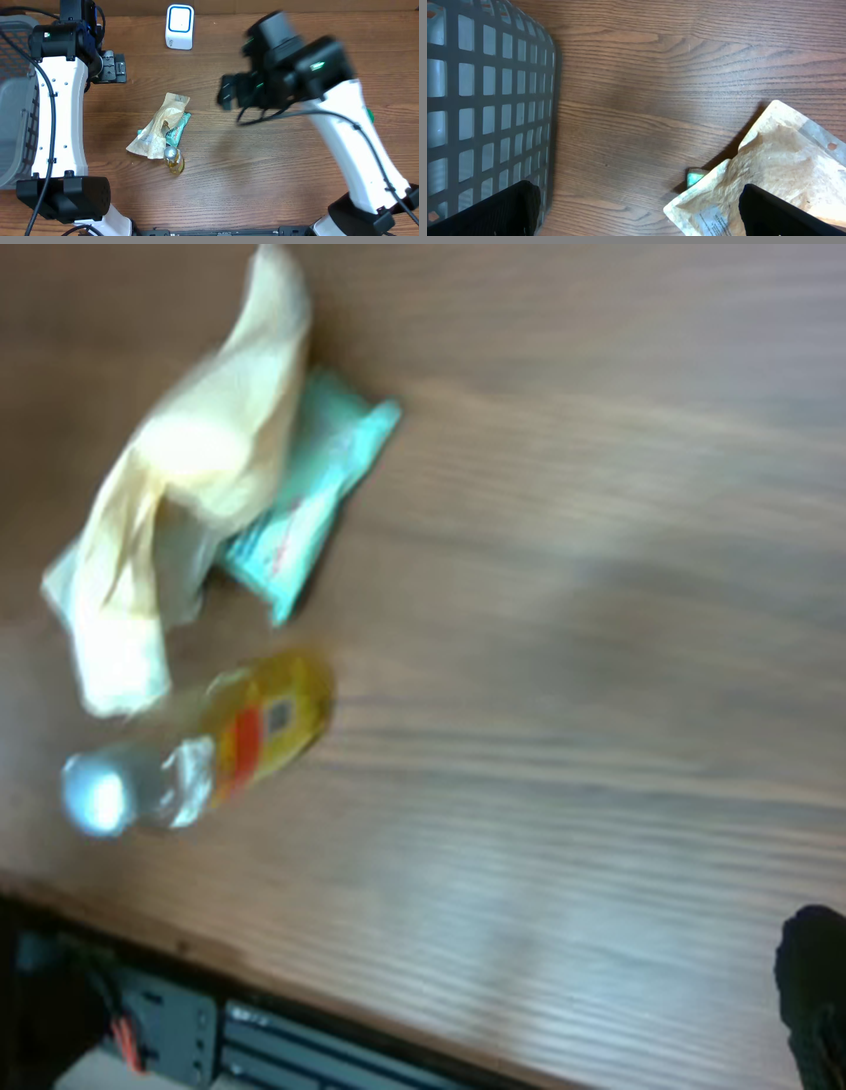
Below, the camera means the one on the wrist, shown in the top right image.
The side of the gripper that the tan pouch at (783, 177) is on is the right.
